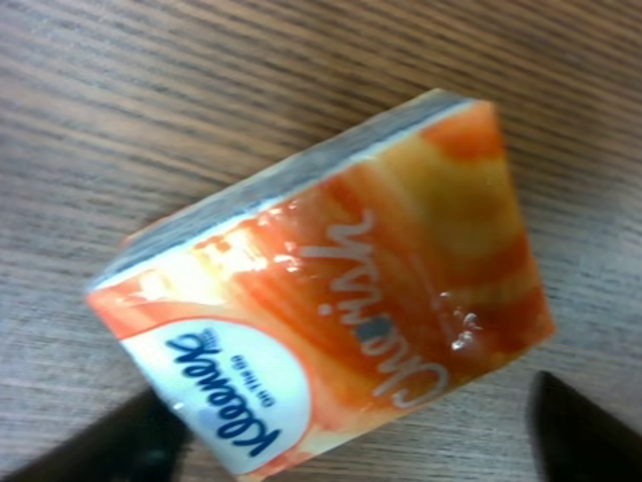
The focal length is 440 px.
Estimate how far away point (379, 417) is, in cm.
8.2
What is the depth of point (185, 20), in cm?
8.4
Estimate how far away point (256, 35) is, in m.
0.09
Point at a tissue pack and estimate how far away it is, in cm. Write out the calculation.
Pixel: (336, 295)
Edge pixels: (150, 381), (516, 203)
Apparent size = √((516 - 150)² + (381 - 203)²) = 407 px
Actual size ≈ 6.9 cm
Distance from the camera = focal length × actual size / apparent size = 440 × 6.9 / 407 = 7.5 cm
